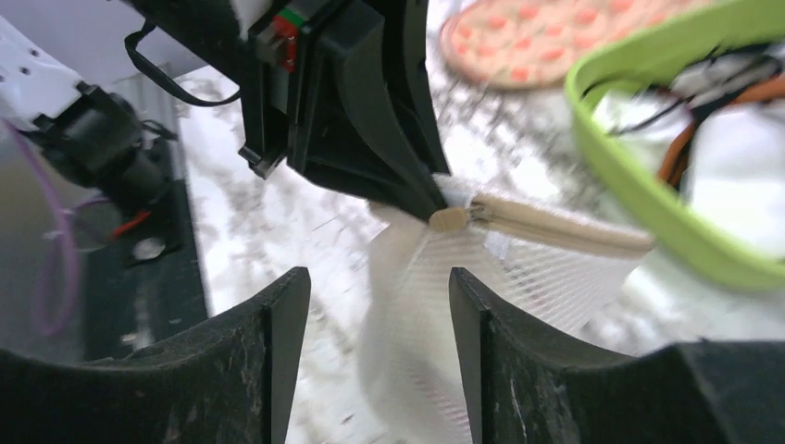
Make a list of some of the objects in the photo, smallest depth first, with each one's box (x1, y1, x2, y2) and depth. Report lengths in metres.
1. white plastic object: [358, 177, 653, 444]; 0.176 m
2. white plastic object: [685, 103, 785, 258]; 0.323 m
3. black cable: [581, 44, 783, 136]; 0.333 m
4. white plastic object: [593, 90, 692, 174]; 0.383 m
5. green plastic tray: [565, 0, 785, 290]; 0.429 m
6. orange patterned pad: [441, 0, 711, 89]; 0.530 m

